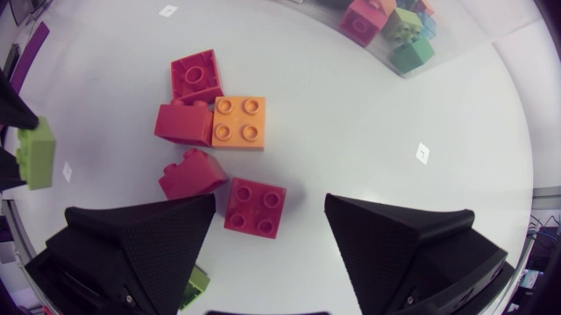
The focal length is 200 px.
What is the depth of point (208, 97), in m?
0.121
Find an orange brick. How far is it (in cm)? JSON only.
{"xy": [238, 122], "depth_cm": 11.6}
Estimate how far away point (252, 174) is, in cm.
13.2
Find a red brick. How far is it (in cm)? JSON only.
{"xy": [255, 207], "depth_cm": 10.9}
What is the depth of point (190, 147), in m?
0.132
